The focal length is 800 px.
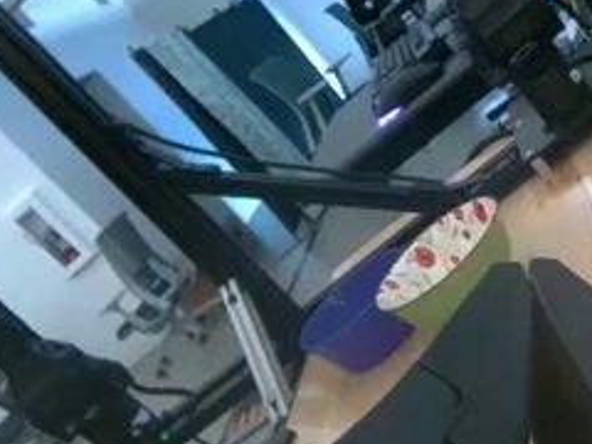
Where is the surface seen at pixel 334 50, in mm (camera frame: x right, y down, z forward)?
(224, -983, 4599)

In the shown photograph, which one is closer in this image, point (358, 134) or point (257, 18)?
point (358, 134)

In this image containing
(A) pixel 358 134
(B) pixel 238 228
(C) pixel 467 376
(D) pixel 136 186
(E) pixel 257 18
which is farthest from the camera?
(E) pixel 257 18

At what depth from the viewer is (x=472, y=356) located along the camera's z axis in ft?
0.244

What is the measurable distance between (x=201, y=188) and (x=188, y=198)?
1.9cm

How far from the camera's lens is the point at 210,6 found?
4.449m

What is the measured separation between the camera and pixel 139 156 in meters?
0.814

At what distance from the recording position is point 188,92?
14.786 feet

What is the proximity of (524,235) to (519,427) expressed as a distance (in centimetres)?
61.5

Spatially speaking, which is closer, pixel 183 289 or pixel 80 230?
pixel 80 230

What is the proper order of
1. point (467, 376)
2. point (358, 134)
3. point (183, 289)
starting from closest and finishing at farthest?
point (467, 376) < point (358, 134) < point (183, 289)

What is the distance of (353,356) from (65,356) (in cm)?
36.1

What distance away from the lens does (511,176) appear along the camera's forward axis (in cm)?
75.0

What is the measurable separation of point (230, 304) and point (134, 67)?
3.774 m

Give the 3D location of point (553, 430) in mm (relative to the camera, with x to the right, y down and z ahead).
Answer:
(27, 22, 83)

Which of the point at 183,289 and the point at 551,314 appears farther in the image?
the point at 183,289

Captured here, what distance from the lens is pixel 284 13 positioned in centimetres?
452.1

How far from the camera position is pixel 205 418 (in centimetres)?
92.7

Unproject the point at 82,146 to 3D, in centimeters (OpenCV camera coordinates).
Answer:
(-19.8, -7.3, 81.1)

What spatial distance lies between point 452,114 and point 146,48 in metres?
3.574

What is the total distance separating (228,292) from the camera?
0.842 meters

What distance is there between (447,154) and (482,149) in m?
0.087

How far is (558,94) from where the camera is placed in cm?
72.0
